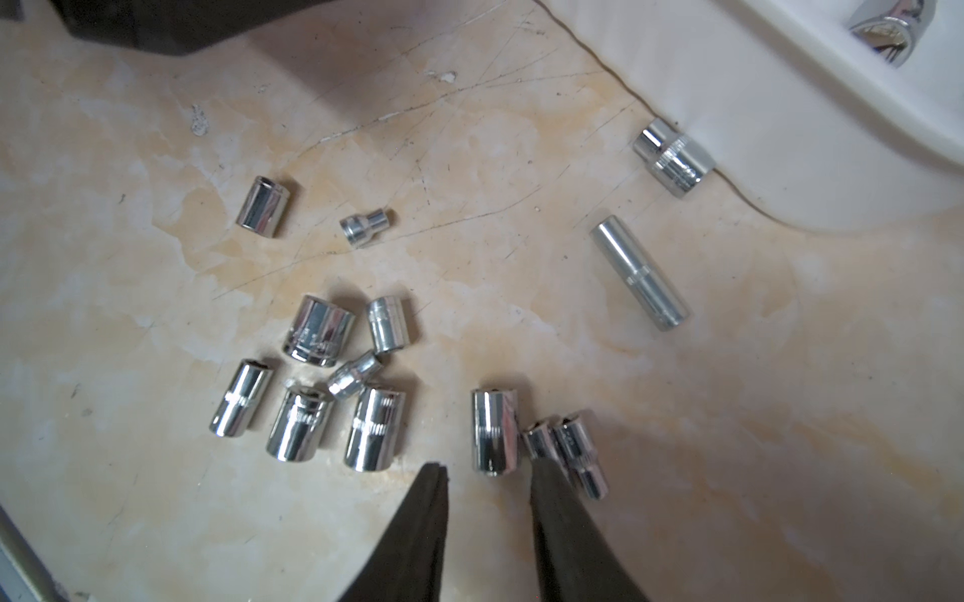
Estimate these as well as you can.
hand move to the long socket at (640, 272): Right by 2.5 inches, up by 1.4 inches, forward by 2.6 inches.
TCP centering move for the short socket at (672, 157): Right by 2.9 inches, up by 2.9 inches.
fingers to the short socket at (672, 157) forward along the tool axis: 3.1 inches.
